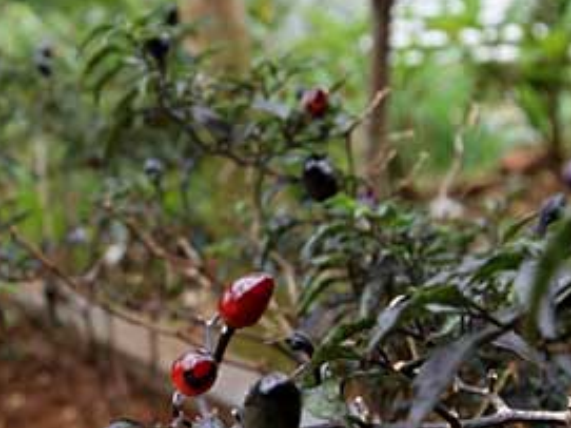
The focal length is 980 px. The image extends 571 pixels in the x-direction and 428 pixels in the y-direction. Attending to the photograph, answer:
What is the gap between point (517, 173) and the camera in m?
2.75

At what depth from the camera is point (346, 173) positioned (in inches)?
37.7

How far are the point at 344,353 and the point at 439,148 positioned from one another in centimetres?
244

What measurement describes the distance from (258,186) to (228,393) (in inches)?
14.5

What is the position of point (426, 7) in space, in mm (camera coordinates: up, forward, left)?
(752, 3661, -501)

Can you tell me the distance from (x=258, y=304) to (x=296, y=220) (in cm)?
38

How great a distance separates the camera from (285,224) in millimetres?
898

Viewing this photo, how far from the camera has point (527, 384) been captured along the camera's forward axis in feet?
2.43

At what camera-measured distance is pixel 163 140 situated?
1.36 metres

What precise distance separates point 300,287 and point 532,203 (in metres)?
1.40

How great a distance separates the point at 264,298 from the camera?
518 millimetres

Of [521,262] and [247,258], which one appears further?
[247,258]

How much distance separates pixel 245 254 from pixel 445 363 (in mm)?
625

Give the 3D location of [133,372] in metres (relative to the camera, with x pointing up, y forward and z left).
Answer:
(-0.30, 1.86, 0.29)

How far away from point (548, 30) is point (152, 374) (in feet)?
4.35

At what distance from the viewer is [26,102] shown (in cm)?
159

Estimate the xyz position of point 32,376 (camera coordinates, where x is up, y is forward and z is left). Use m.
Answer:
(-0.35, 2.05, 0.54)

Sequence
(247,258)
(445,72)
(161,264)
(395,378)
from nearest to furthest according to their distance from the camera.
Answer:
(395,378) < (247,258) < (161,264) < (445,72)

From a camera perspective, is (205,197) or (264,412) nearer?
(264,412)

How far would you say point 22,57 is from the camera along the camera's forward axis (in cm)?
165

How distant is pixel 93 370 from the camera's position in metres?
1.86

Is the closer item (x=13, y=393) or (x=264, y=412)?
(x=264, y=412)

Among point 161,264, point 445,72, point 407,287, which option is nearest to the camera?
point 407,287
